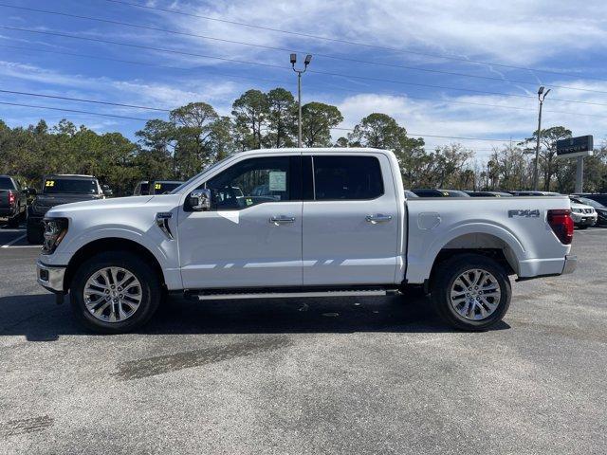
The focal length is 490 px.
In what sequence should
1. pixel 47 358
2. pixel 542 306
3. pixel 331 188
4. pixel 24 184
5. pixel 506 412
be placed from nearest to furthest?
pixel 506 412, pixel 47 358, pixel 331 188, pixel 542 306, pixel 24 184

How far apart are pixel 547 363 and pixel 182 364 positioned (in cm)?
342

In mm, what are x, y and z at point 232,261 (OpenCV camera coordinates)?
(-754, 359, 5195)

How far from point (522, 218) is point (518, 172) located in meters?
62.2

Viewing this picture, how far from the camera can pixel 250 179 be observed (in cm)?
540

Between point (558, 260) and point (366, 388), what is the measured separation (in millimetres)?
2994

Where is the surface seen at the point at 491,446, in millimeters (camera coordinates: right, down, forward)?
(1205, 1405, 3113)

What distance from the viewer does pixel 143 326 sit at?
17.9ft

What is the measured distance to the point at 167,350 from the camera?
4.84m

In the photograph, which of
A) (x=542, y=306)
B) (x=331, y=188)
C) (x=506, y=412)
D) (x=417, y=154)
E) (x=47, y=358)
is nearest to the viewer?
(x=506, y=412)

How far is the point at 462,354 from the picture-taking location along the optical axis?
188 inches

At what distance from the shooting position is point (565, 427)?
336 centimetres

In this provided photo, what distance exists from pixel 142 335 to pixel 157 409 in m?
1.82

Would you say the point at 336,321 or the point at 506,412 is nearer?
the point at 506,412

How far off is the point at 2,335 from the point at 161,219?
2.16 meters

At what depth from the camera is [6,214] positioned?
16.2 m

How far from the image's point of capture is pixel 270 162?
5.44m

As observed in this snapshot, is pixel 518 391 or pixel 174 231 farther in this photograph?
pixel 174 231

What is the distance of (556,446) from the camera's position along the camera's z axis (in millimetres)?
3117

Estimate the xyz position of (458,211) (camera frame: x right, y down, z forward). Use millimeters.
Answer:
(1719, -173, 5395)

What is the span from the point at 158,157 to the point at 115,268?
5975 centimetres

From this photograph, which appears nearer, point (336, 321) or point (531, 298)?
point (336, 321)

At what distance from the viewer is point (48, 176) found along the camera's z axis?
46.6 ft
